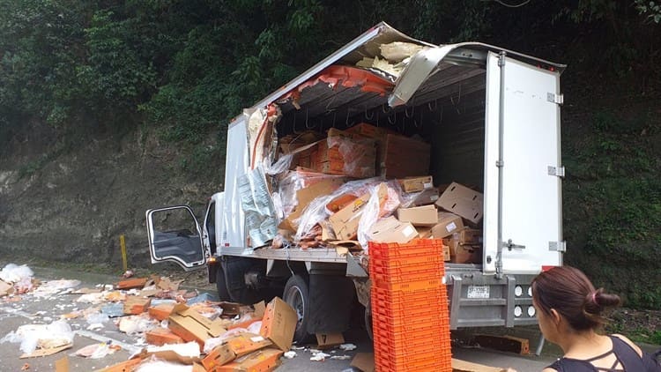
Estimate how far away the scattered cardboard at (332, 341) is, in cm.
565.2
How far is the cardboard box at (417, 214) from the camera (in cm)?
492.2
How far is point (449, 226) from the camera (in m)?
4.871
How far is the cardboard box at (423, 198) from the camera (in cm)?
564.8
